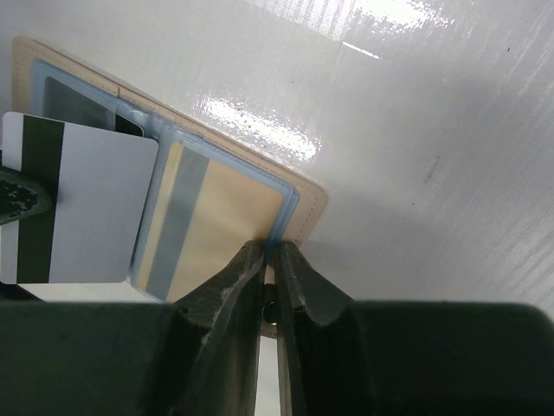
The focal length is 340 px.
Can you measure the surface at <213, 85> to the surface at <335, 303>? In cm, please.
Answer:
Around 9.9 cm.
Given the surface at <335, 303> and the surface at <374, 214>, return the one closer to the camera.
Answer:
The surface at <335, 303>.
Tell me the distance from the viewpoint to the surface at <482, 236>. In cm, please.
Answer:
Around 12.4 cm.
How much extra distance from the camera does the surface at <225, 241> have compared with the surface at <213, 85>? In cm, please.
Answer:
Around 2.2 cm.
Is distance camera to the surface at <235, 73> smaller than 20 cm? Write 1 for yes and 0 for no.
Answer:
1
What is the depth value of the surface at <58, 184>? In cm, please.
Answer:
Around 13.9 cm.
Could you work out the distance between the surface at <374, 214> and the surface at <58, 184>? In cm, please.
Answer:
Around 13.0 cm.
